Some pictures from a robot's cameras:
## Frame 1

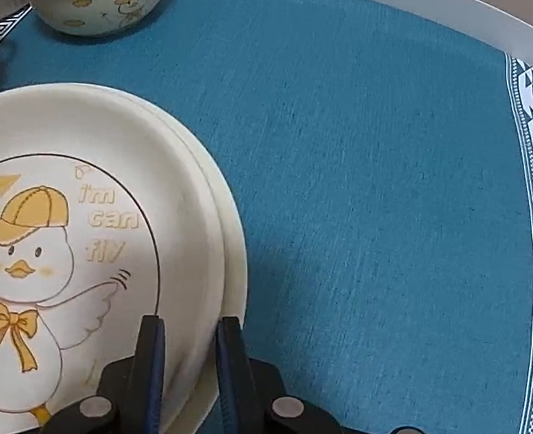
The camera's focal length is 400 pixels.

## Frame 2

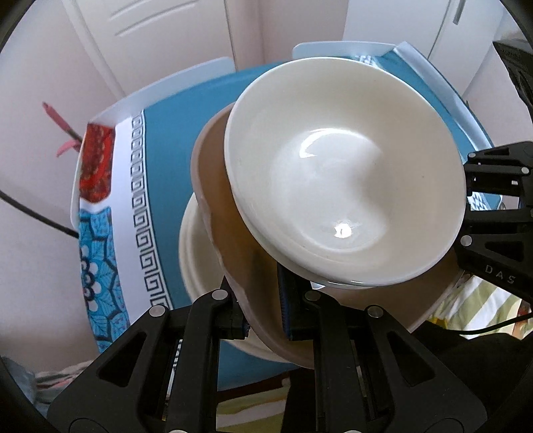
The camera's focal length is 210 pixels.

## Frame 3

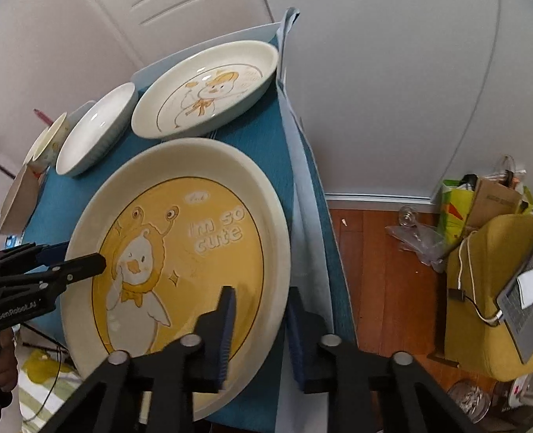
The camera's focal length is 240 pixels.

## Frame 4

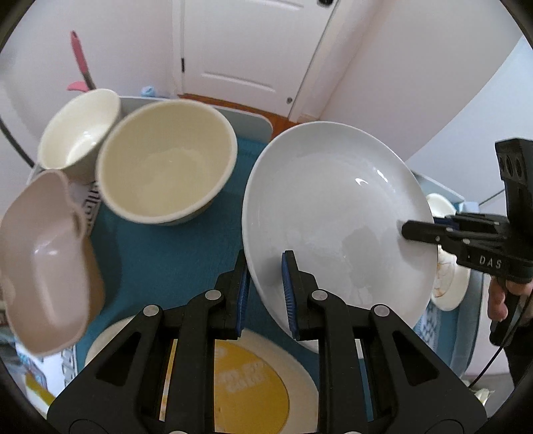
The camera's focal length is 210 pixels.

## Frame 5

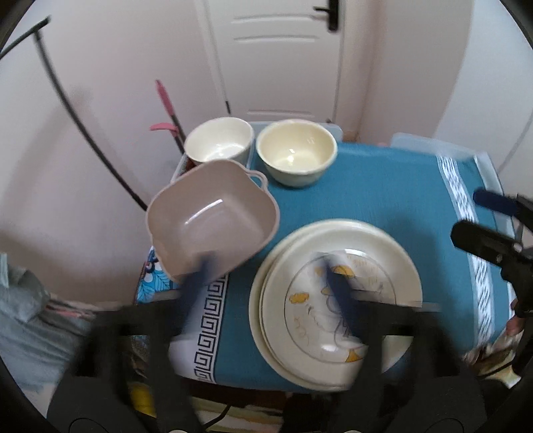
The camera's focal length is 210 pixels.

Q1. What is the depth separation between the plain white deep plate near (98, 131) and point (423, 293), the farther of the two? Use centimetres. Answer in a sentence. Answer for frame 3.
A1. Point (423, 293) is 37.3 cm farther back.

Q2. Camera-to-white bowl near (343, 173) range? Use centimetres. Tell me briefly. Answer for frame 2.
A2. Approximately 11.5 cm.

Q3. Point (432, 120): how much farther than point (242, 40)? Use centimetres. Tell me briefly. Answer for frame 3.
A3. 20.7 cm.

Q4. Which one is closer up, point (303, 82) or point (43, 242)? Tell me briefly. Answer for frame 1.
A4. Looks like point (43, 242).

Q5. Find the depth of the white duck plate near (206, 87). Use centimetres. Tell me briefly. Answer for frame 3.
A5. Somewhere near 24.0 cm.

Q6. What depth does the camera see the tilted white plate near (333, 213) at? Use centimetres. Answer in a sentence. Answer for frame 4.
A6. It's 14.1 cm away.

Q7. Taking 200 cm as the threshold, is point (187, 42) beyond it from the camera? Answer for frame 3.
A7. no

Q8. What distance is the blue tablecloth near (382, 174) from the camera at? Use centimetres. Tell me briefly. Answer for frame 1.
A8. Estimated at 19.5 cm.

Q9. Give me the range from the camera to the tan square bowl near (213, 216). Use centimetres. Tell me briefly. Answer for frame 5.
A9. Roughly 28.8 cm.

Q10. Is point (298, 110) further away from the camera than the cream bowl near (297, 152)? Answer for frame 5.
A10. yes

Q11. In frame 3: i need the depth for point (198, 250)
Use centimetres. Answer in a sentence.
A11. It's roughly 14.7 cm from the lens.

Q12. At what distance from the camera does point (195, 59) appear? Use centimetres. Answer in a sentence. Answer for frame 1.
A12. The camera is 22.1 cm from point (195, 59).

